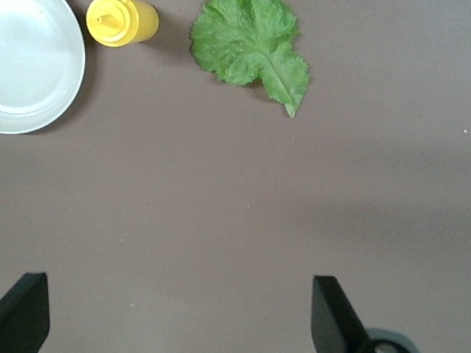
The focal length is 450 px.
The green lettuce leaf — depth in metres? Approximately 0.52 m.
Sideways move to line up with the green lettuce leaf, please. In metres, please. I'd say 0.05 m to the right.
What's the left-right and up-down distance between where the gripper is pointing and the yellow squeeze bottle in metres? It needs 0.07 m to the left and 0.12 m up.
Homework: in the wrist camera image, how far above or below the gripper axis is the green lettuce leaf in metres? 0.12 m up relative to the gripper axis.
What's the depth of the yellow squeeze bottle in this frame in metres? 0.39 m or so.
